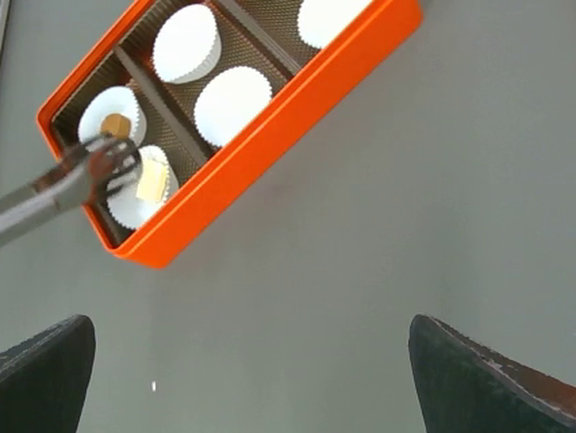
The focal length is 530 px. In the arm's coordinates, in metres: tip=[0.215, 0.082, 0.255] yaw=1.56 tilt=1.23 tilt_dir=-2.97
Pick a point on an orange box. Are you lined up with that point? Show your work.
Orange box: at (331, 72)
Going straight down, the gripper lands at: (417, 382)
Error right in the picture: about -0.034 m
Error up in the picture: about 0.229 m
Picture right, in the arm's axes = (cos(yaw), sin(yaw)) = (cos(1.56), sin(1.56)) = (0.011, 1.000)
Picture up, in the arm's axes = (-sin(yaw), cos(yaw)) = (-1.000, 0.011)
Move = error right * picture right + error up * picture up = -0.034 * (0.011, 1.000) + 0.229 * (-1.000, 0.011) = (-0.229, -0.031) m
New position = tip + move = (0.215, 0.082) + (-0.229, -0.031) = (-0.014, 0.051) m
Length of the move = sqrt((-0.229)^2 + (-0.031)^2) = 0.231 m
Lined up (within 0.02 m)? 0.231 >= 0.02, so no
